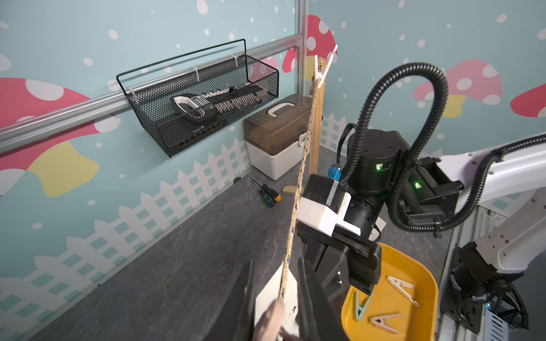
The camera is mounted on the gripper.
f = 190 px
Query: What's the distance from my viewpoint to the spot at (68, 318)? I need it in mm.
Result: 493mm.
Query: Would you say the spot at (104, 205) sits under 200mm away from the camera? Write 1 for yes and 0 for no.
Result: 0
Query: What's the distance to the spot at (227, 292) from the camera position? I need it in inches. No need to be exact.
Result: 20in.
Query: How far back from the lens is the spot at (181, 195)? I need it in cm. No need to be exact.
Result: 69cm.
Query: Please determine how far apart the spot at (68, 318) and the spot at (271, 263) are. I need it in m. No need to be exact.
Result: 0.54m.
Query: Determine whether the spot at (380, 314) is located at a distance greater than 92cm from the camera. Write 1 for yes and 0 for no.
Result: 0
